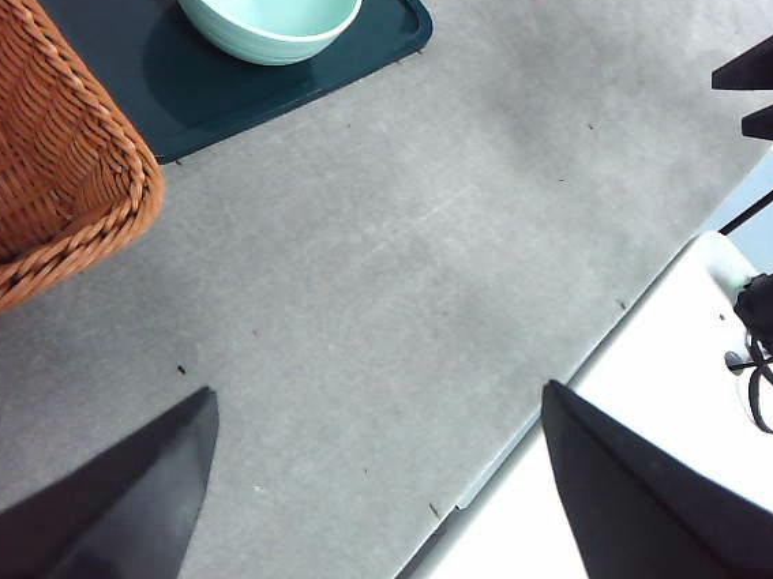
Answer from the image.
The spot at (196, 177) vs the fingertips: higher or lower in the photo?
higher

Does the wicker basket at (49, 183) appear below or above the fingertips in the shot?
above

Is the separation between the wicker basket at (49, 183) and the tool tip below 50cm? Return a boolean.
true

